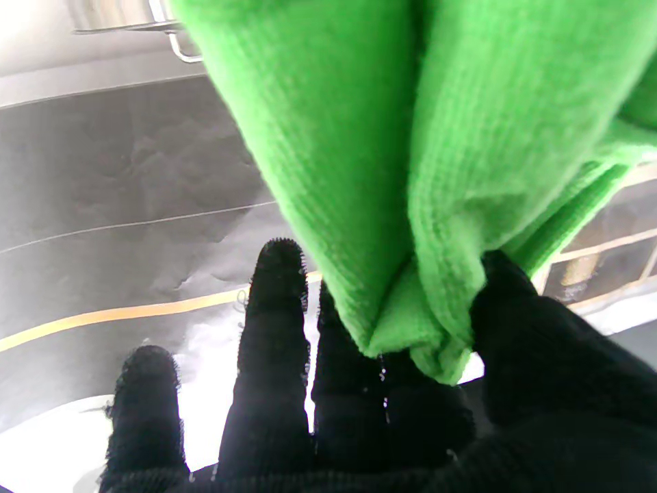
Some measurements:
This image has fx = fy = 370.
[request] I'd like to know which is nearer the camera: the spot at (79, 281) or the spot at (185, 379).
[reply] The spot at (79, 281).
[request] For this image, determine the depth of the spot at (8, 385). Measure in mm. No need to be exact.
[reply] Approximately 622 mm.
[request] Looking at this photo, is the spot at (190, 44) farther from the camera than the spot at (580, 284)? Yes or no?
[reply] No.
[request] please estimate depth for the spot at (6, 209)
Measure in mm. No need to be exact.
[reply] Approximately 492 mm.
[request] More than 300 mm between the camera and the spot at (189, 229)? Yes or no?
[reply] Yes.
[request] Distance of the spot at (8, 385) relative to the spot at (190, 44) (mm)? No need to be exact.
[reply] Approximately 610 mm.
